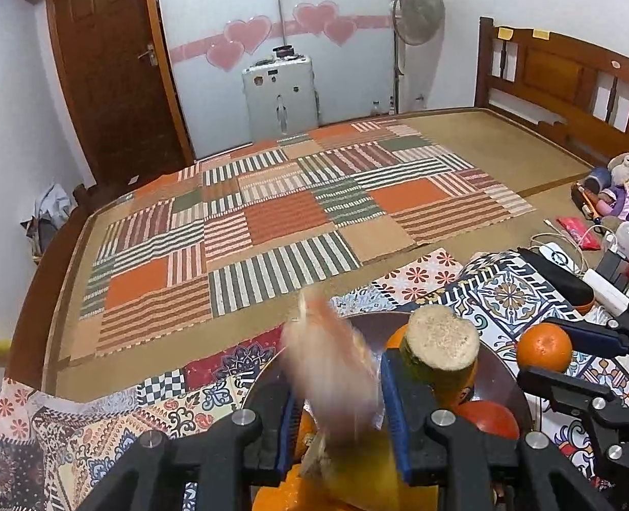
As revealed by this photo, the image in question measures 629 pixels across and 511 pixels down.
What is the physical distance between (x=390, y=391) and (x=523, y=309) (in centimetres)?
22.6

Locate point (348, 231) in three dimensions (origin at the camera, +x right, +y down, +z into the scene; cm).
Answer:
(7.2, -5.1, 66.3)

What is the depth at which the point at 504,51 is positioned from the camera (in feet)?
3.440

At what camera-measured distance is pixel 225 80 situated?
5.358 feet

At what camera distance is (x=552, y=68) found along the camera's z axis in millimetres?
846

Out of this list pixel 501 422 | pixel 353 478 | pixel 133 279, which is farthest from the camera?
pixel 133 279

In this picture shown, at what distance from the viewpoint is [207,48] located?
147.3 centimetres

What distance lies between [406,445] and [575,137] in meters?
1.427

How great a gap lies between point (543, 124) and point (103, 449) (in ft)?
5.388

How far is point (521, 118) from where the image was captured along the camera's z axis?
3.740 ft

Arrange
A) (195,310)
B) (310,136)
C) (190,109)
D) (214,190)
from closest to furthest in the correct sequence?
(195,310)
(214,190)
(310,136)
(190,109)

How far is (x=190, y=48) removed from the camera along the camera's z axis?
1436 mm

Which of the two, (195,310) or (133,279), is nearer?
(195,310)

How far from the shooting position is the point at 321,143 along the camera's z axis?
1.067 metres

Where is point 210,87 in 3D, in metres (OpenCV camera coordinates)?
(-0.647, -1.014, 1.632)

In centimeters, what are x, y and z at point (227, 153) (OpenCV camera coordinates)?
(-33.8, -39.0, 112.8)

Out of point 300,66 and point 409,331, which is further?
point 300,66

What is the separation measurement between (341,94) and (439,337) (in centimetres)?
209.9

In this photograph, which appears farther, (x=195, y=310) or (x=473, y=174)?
(x=473, y=174)

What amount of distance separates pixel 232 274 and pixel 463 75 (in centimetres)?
163.9

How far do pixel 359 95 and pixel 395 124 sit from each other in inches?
37.08

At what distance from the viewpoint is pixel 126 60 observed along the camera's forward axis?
1.686 meters

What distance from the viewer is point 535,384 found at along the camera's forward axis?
0.387ft
